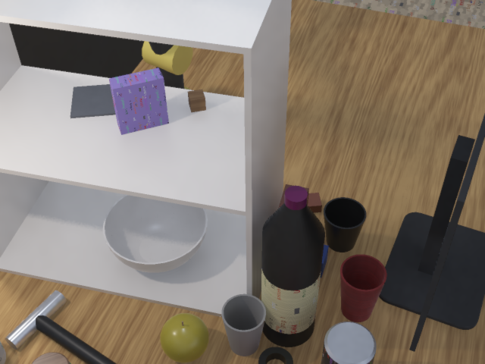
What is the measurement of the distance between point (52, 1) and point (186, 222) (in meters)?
0.529

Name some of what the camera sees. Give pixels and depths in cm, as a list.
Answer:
- hammer (54, 331): 105.8 cm
- bowl (154, 233): 121.7 cm

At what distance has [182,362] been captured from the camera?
101.8cm

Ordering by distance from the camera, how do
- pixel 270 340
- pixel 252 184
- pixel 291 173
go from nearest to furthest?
pixel 252 184, pixel 270 340, pixel 291 173

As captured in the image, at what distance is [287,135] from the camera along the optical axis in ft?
4.671

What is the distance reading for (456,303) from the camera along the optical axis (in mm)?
1104

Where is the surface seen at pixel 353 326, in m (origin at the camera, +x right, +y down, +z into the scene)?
(0.161, 0.210, 0.960)

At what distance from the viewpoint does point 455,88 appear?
153.2 centimetres

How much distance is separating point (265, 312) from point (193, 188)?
0.746 feet

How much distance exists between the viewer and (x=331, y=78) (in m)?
1.565

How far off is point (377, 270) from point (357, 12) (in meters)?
0.931

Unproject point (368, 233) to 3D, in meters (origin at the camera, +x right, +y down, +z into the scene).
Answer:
(0.234, 0.096, 1.226)

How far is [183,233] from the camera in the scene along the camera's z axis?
121.0cm

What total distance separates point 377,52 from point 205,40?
1001 mm

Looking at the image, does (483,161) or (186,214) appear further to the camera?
(483,161)

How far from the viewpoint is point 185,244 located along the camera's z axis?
119.4 centimetres

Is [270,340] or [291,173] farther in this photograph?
[291,173]

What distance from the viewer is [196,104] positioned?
104.3 centimetres
